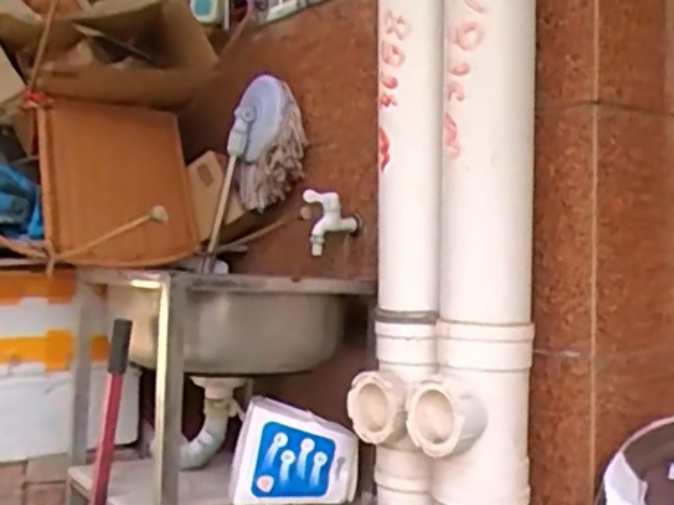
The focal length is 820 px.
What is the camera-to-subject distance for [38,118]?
1.431m

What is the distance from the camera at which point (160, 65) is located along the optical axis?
1.519m

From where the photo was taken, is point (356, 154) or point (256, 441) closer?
point (256, 441)

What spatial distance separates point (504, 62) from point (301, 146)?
1.805 feet

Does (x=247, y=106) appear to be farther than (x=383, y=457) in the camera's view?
Yes

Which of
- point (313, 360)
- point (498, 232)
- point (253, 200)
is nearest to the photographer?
point (498, 232)

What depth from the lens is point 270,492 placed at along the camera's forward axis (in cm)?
114.3

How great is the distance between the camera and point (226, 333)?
44.58 inches

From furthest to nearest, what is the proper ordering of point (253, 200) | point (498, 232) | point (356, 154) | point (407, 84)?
point (253, 200) → point (356, 154) → point (407, 84) → point (498, 232)

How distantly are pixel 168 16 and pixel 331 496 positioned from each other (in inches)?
33.82

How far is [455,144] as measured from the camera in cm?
98.2

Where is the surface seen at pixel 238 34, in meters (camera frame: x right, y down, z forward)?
(-0.187, -0.414, 1.559)

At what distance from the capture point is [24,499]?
1.440 meters

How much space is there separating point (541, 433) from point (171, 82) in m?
0.943

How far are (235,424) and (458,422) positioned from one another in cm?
43.3

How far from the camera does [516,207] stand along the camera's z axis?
3.221 feet

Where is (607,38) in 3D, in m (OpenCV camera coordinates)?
(0.323, -0.256, 0.989)

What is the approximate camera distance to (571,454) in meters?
1.001

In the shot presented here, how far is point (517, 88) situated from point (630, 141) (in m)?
0.172

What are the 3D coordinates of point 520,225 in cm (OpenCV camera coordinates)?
(21.9, -3.2, 98.6)

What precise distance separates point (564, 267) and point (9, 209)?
3.123 feet

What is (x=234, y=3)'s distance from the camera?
1706mm
